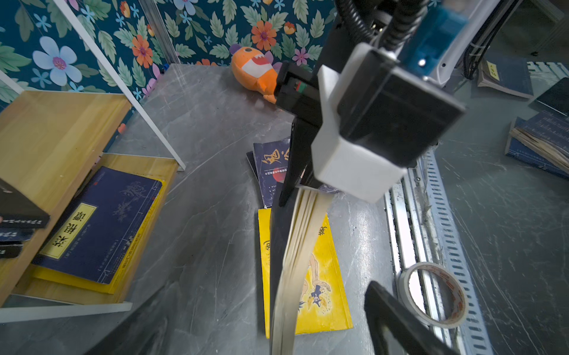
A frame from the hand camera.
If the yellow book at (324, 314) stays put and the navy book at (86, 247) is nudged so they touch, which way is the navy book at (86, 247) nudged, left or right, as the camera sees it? right
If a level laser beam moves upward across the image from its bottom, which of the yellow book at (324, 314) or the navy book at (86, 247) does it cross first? the yellow book
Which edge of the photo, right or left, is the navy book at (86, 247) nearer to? left
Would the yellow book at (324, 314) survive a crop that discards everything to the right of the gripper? no
